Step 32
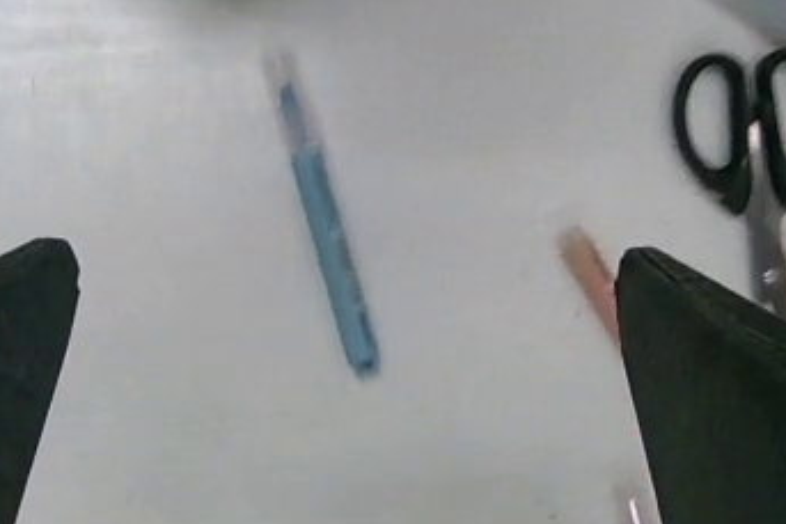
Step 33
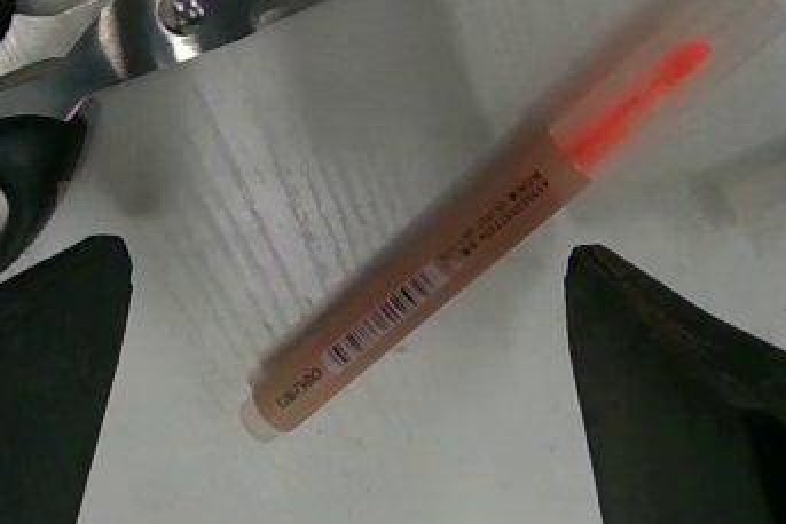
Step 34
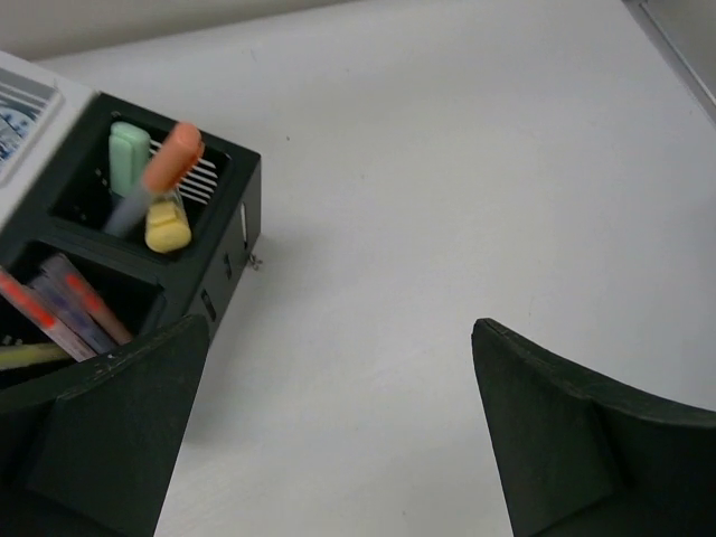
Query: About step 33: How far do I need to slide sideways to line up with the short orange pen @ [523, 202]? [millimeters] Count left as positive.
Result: -29
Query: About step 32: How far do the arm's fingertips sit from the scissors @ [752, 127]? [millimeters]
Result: 245
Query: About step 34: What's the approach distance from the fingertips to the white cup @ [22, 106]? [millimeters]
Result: 181
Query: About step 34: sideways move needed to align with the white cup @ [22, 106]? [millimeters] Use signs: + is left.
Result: 212
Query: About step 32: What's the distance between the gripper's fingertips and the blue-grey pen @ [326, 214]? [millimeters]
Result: 171
